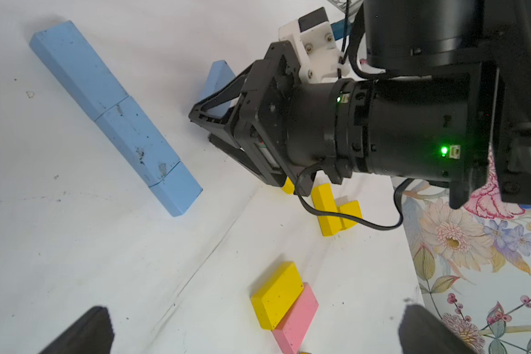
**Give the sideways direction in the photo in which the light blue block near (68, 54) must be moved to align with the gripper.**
right

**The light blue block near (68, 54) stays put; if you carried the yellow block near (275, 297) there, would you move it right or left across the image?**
left

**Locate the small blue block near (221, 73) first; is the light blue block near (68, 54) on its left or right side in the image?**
left

